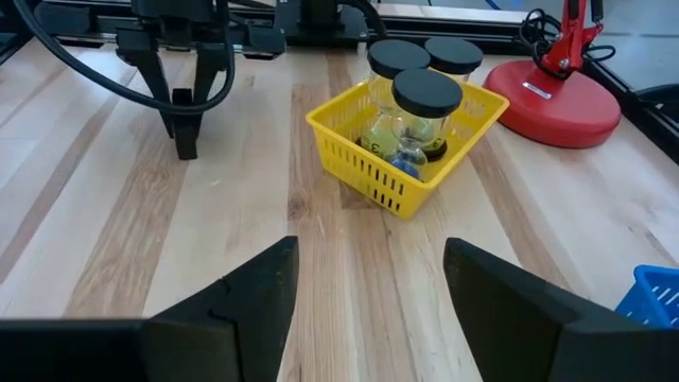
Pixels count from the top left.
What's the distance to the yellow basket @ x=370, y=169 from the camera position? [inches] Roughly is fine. 10
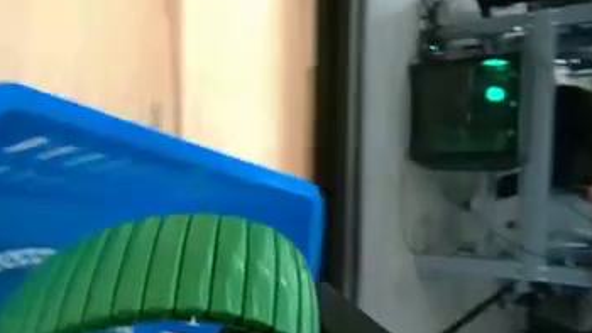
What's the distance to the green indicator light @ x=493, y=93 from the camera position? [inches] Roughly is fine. 104
